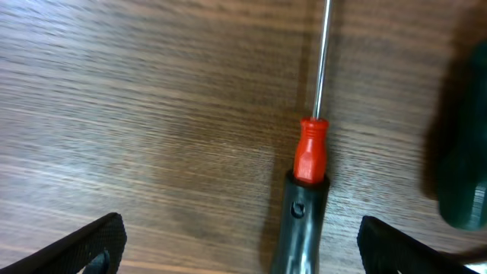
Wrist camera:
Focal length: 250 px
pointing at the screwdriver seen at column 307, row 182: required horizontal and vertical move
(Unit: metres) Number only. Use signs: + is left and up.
(-0.025, +0.016)
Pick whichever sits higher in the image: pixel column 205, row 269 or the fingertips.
the fingertips
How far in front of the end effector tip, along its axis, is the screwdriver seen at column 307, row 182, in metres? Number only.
0.007
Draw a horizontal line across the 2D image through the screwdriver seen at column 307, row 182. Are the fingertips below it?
yes
